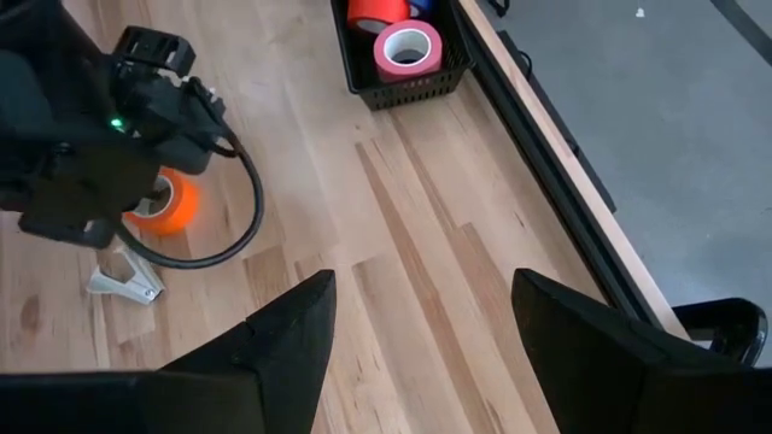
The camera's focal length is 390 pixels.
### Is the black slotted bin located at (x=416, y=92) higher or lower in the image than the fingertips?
higher

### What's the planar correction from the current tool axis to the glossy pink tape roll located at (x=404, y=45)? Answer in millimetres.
right by 1 millimetre / up by 79 millimetres

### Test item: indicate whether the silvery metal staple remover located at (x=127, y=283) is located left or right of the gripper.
left

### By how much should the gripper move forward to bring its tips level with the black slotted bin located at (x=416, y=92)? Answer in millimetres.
~291 millimetres

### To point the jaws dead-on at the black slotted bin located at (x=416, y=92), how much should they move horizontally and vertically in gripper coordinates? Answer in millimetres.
right by 12 millimetres / up by 37 millimetres

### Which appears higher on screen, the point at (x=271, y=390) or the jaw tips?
the jaw tips

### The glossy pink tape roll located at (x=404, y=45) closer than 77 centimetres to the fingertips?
yes

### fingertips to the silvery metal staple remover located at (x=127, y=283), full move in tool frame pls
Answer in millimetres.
left by 242 millimetres / down by 117 millimetres / forward by 198 millimetres

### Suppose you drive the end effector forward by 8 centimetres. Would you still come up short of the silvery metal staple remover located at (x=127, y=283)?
yes

